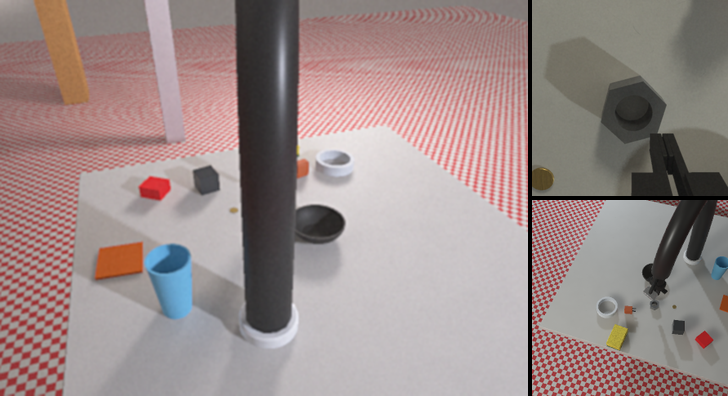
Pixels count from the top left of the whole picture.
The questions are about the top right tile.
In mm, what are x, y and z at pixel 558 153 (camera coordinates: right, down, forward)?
(-53, 41, 203)

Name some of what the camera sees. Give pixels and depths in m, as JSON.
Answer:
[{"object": "nut", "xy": [638, 125], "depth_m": 0.188}, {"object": "coin", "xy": [541, 179], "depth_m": 0.206}]

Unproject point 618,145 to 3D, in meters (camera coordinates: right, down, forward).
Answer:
(-0.009, 0.035, 0.204)

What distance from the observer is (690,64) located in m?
0.191

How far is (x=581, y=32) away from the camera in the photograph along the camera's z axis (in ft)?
0.594

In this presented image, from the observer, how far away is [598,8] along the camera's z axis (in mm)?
178

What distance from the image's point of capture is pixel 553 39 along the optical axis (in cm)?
18.1

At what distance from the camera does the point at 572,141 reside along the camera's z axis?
201 mm

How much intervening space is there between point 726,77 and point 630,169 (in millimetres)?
100

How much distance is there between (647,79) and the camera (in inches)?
7.57

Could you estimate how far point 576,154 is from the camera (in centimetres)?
20.4

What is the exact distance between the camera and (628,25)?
18.2 cm
